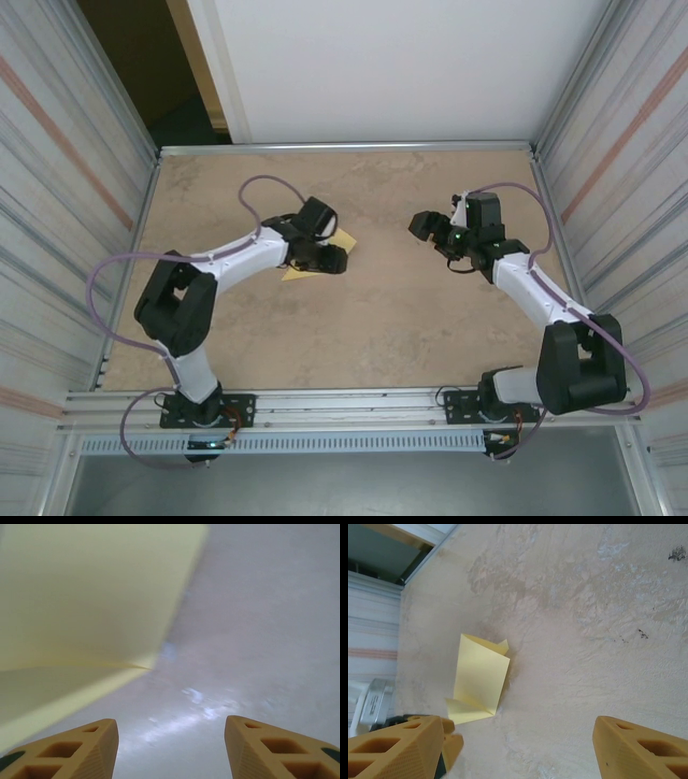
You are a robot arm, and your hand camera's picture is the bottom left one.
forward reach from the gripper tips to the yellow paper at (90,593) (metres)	0.066
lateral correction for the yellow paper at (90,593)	left
